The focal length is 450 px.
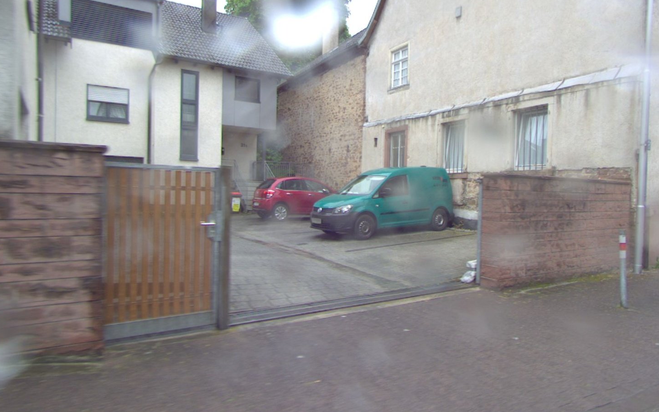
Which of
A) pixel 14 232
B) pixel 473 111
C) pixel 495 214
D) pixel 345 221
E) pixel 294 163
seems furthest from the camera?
pixel 294 163

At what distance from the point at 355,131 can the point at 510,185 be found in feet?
39.3

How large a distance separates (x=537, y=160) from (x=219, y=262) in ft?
30.0

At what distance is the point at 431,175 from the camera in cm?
1279

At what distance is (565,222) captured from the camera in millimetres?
7767

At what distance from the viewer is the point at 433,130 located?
46.1 feet

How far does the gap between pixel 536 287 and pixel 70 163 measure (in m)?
16.2

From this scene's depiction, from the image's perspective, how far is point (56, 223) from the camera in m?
3.49

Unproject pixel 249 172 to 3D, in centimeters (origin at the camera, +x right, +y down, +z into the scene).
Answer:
(-388, -156, 2170)

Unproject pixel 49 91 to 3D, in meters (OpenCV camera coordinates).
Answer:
(-10.06, -3.97, 16.03)

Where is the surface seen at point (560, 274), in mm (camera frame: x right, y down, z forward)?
(3931, 1117, 7680)

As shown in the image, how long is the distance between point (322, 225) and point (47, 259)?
8231mm

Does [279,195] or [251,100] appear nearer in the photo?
[279,195]

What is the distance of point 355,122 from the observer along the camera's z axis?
18268 mm

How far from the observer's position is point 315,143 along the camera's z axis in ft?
70.8

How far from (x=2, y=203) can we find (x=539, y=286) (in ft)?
22.3

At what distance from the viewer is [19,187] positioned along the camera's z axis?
333 centimetres

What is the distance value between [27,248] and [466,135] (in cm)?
1153

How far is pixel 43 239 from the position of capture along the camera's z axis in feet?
11.2

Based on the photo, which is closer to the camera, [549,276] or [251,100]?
[549,276]

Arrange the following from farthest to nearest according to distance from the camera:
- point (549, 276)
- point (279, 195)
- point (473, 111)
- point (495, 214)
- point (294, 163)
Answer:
point (294, 163) → point (279, 195) → point (473, 111) → point (549, 276) → point (495, 214)

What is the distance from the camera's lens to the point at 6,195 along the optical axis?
333cm
